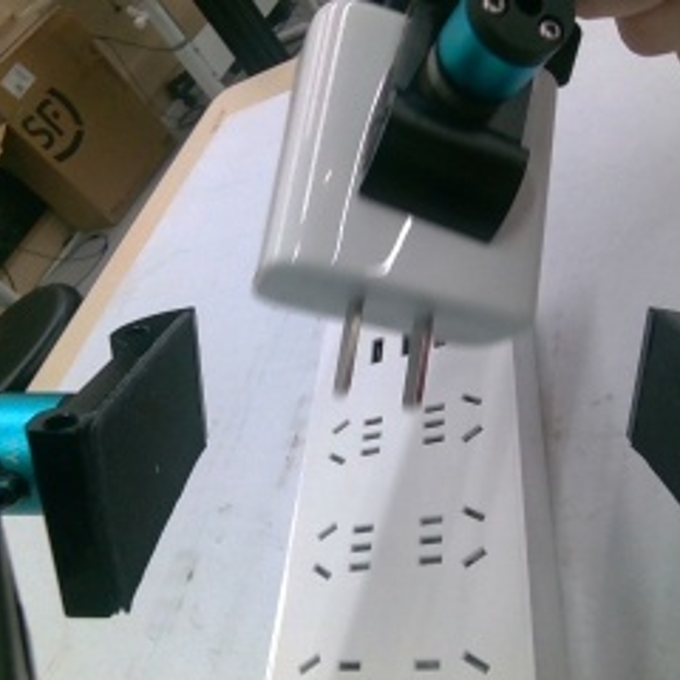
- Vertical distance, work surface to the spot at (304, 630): 29 mm
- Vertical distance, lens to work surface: 201 mm
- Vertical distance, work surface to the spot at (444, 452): 29 mm
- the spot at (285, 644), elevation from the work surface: 29 mm
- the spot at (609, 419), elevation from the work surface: 0 mm
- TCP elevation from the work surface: 119 mm
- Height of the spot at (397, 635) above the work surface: 29 mm
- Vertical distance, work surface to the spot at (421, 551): 29 mm
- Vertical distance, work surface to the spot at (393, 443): 29 mm
